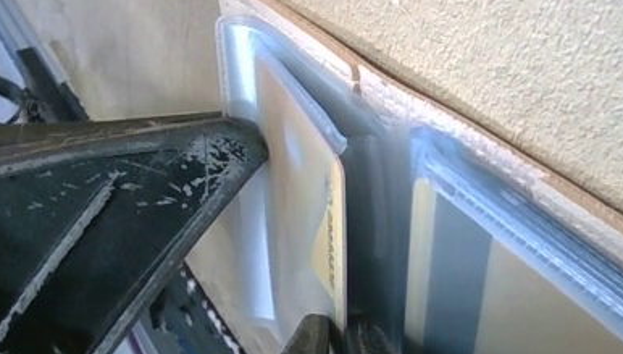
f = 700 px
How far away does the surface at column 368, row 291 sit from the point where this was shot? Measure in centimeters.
It's about 15.4 cm away.
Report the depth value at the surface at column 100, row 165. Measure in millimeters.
165 mm or so.
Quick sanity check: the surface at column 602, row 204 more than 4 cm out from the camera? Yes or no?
Yes
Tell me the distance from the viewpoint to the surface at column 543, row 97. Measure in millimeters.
Close to 95 mm.
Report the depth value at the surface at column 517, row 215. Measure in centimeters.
The surface at column 517, row 215 sits about 10.4 cm away.
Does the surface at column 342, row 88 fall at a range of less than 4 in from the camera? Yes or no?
No
